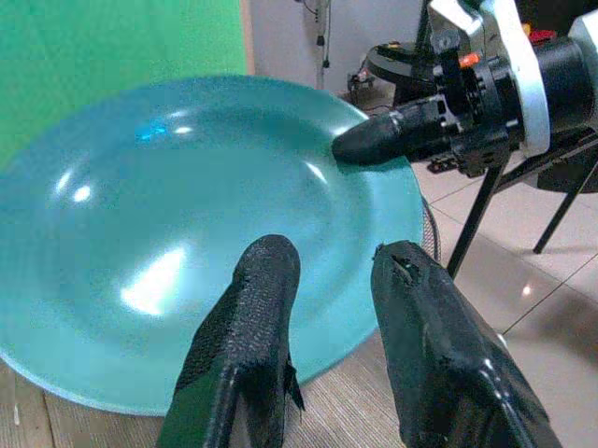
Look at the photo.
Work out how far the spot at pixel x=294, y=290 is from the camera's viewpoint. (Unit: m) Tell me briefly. About 0.088 meters from the camera.
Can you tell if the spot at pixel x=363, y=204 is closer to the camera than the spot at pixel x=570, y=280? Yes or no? Yes
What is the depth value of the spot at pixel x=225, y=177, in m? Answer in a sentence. That's 0.243 meters.
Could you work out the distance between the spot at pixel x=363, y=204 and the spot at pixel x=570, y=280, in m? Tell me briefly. Best guess: 1.168 meters.
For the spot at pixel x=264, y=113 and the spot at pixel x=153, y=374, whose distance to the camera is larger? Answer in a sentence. The spot at pixel x=264, y=113 is further.
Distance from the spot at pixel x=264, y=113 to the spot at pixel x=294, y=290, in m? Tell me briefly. 0.193 meters or so.
